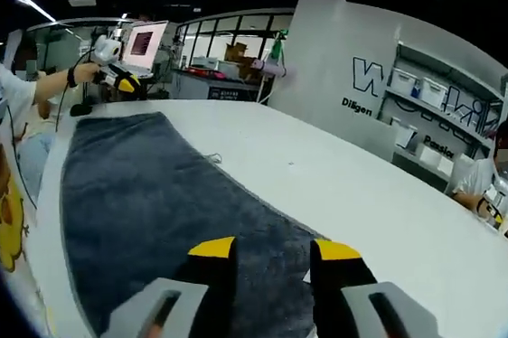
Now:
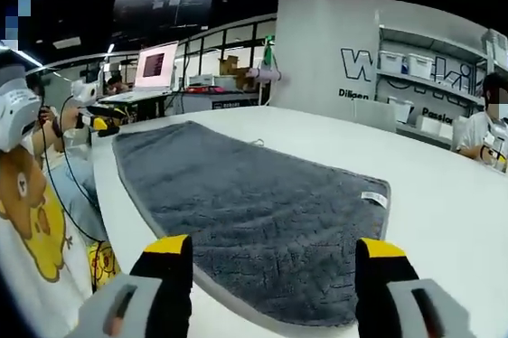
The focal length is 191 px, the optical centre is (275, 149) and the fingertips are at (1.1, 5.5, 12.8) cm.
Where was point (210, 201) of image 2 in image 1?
[122, 238]
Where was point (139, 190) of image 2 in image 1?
[65, 204]
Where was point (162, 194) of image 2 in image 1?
[83, 216]
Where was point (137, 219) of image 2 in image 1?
[58, 244]
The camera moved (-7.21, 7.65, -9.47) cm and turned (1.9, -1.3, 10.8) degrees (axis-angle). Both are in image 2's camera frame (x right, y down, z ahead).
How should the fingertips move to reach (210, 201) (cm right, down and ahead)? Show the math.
Match in image 1: (122, 238)
Lens distortion: too large to triangulate
Depth ≈ 25.5 cm
Right of the camera ≈ -9.3 cm
Down from the camera ≈ 7.4 cm
From the fingertips = (right, down, depth) − fingertips = (-9.3, 7.4, 25.5) − (1.1, 5.5, 12.8) = (-10.4, 1.9, 12.7) cm
Between the fingers? no
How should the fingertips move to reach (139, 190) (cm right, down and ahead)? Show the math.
Match in image 1: (65, 204)
Lens distortion: too large to triangulate
Depth ≈ 24.9 cm
Right of the camera ≈ -22.1 cm
Down from the camera ≈ 6.7 cm
From the fingertips = (right, down, depth) − fingertips = (-22.1, 6.7, 24.9) − (1.1, 5.5, 12.8) = (-23.2, 1.2, 12.1) cm
Between the fingers? no
